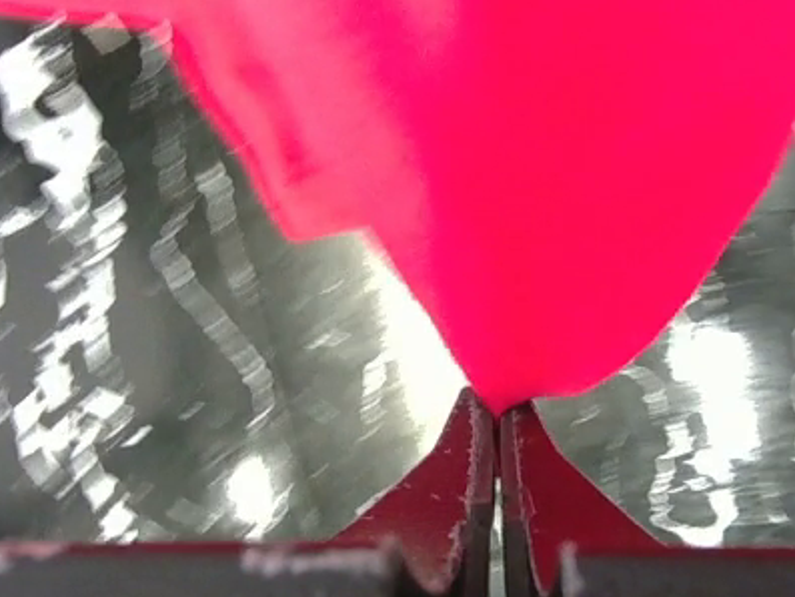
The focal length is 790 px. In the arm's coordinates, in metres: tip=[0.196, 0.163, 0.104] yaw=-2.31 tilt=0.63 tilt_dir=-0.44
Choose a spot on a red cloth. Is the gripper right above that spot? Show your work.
Red cloth: pixel (527, 51)
Spot straight below the gripper: (568, 290)
Error right in the picture ≈ -0.007 m
Error up in the picture ≈ 0.069 m
Picture right, in the arm's axes = (cos(yaw), sin(yaw)) = (cos(-2.31), sin(-2.31)) = (-0.674, -0.739)
Picture up, in the arm's axes = (-sin(yaw), cos(yaw)) = (0.739, -0.674)
Move = error right · picture right + error up · picture up = -0.007 · (-0.674, -0.739) + 0.069 · (0.739, -0.674) = (0.056, -0.041) m
Goal = tip + move = (0.196, 0.163) + (0.056, -0.041) = (0.252, 0.122) m
Distance to move = √(0.056² + (-0.041)²) = 0.069 m
Lined up (within 0.02 m)? 0.069 ≥ 0.02, so no
